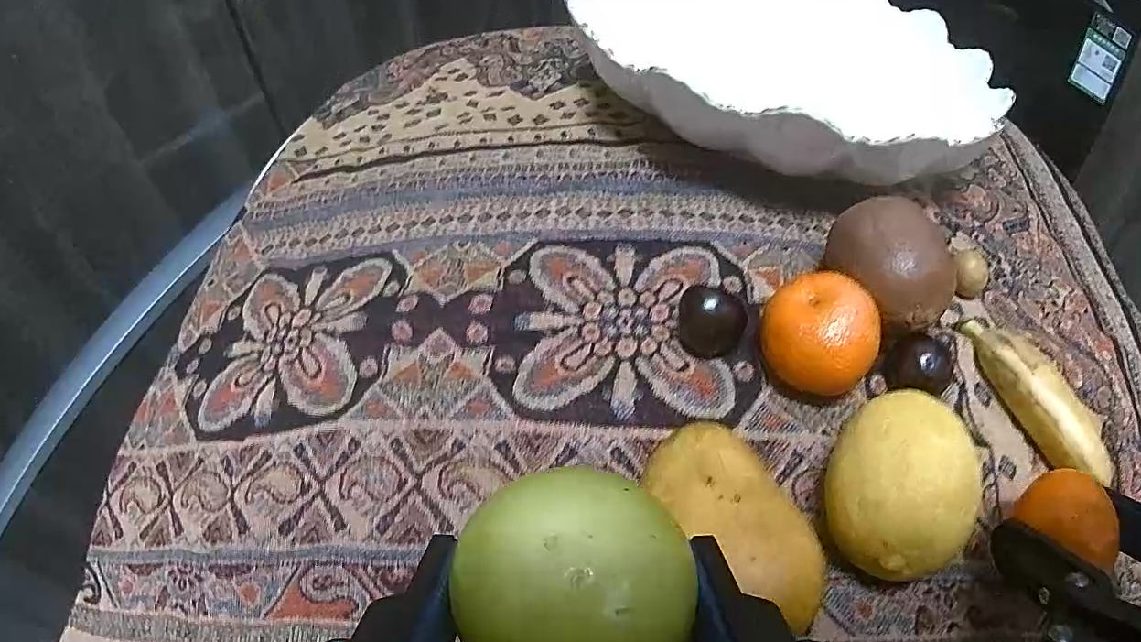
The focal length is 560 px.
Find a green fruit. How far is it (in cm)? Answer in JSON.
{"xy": [570, 571], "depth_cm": 8.7}
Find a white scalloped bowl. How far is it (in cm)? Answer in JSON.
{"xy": [794, 70], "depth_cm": 33.1}
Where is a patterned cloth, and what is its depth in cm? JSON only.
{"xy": [433, 310], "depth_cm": 23.9}
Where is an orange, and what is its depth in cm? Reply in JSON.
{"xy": [819, 323], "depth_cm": 18.5}
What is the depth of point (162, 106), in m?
0.291
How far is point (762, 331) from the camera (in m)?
0.201
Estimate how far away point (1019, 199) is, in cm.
26.8
